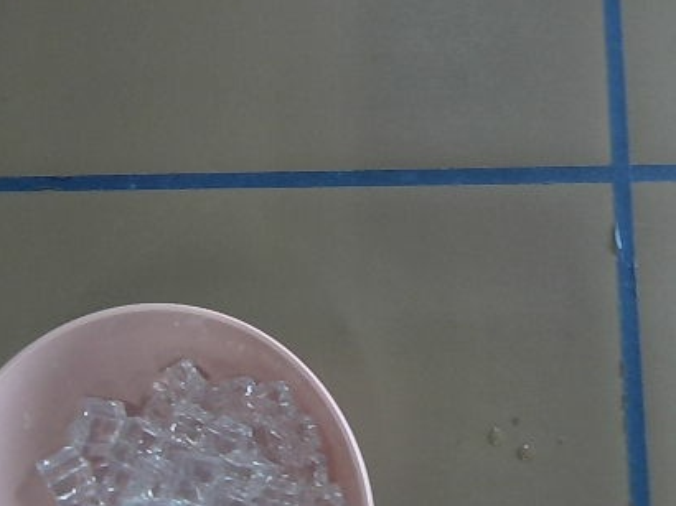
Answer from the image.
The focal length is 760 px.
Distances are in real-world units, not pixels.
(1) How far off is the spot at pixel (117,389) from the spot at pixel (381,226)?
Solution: 17.2 centimetres
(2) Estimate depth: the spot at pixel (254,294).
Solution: 44.7 centimetres
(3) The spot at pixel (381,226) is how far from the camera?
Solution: 44.5 centimetres
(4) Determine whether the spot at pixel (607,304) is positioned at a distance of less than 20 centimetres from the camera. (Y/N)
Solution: N
